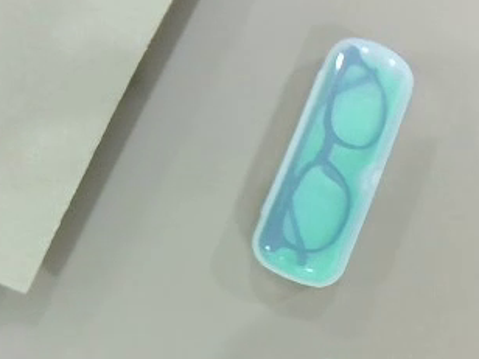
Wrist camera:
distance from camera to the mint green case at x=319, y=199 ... 34.0 cm
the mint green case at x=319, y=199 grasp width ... 6.0 cm
